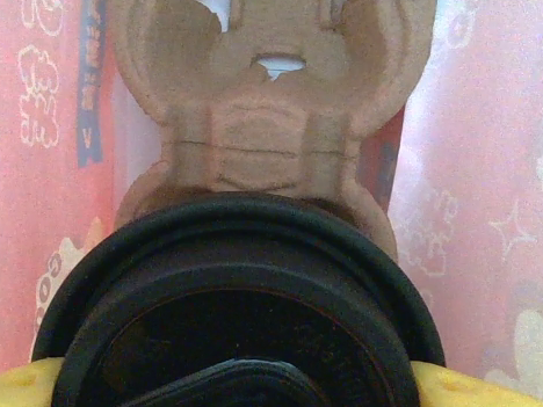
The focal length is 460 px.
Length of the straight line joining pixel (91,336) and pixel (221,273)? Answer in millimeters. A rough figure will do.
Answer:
Just about 24 millimeters.
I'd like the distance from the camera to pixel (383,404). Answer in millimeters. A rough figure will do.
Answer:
Roughly 77 millimeters from the viewpoint.
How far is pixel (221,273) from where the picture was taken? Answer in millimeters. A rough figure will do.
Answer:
71 millimeters or so.
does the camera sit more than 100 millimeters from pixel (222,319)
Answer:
No
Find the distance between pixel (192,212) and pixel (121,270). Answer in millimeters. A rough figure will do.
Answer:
Around 18 millimeters, point to point.
